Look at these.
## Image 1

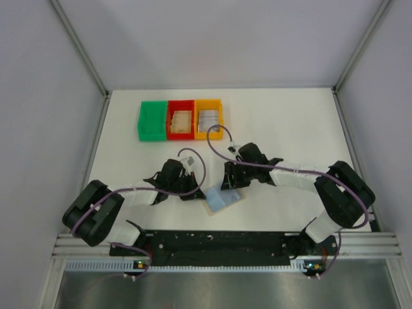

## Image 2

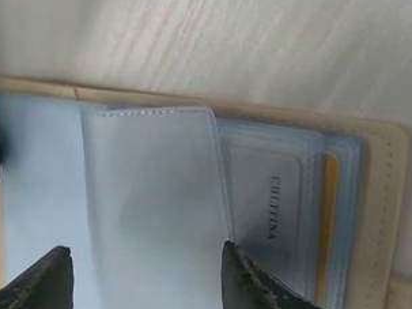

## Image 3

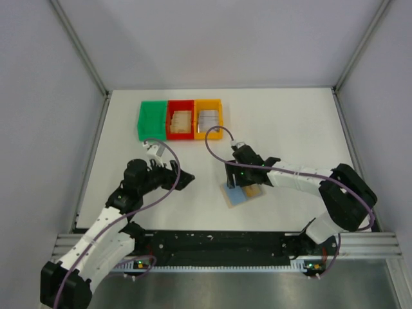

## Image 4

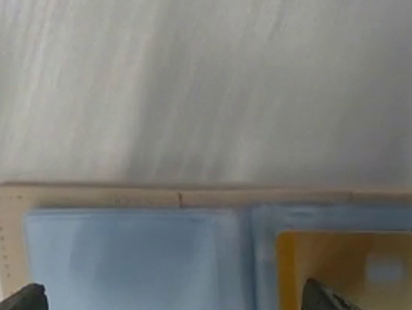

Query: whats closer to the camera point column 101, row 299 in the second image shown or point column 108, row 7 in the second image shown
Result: point column 108, row 7 in the second image shown
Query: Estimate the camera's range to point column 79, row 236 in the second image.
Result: about 19.6 cm
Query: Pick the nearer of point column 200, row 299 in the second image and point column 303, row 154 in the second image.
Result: point column 303, row 154 in the second image
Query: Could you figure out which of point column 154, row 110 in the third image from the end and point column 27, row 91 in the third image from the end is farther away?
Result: point column 27, row 91 in the third image from the end
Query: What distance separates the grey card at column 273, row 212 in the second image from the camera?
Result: about 14.7 cm
